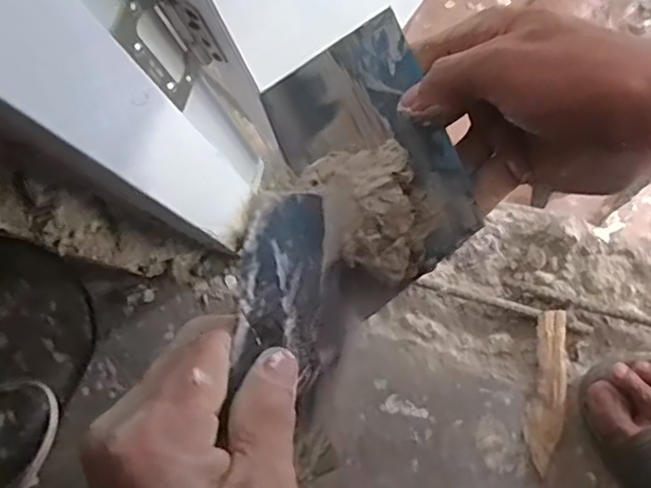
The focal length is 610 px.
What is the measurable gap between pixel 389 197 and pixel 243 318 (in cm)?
9.7

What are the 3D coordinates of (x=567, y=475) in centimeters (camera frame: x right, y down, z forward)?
(22.1, 21.3, 53.6)

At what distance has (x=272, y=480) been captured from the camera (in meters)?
0.22

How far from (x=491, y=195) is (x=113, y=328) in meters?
0.45

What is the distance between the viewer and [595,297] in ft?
1.88

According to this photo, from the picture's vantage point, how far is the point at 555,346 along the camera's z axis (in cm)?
54.4

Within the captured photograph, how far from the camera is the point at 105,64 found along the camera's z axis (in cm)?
32.0

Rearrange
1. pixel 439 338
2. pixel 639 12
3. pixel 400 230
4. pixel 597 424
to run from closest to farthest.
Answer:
pixel 400 230, pixel 597 424, pixel 439 338, pixel 639 12

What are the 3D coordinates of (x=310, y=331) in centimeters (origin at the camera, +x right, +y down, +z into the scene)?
(-0.6, 3.9, 27.7)

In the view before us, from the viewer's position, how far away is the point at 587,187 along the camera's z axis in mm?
268

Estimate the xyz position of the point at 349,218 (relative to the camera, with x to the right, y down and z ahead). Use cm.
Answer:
(1.2, -1.2, 29.5)

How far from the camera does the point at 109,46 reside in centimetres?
32.1

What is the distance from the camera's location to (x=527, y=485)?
53.9 centimetres

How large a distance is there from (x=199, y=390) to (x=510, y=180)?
0.562 feet

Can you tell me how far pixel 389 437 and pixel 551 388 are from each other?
0.514 ft

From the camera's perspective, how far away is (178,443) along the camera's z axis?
0.21 m

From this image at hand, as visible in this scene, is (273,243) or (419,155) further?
(419,155)

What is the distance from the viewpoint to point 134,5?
1.152ft

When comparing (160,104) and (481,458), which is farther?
(481,458)

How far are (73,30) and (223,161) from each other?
208 millimetres

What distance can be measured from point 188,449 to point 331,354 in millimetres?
97

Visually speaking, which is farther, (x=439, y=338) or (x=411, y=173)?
(x=439, y=338)

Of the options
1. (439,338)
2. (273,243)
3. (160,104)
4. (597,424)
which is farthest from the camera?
(439,338)
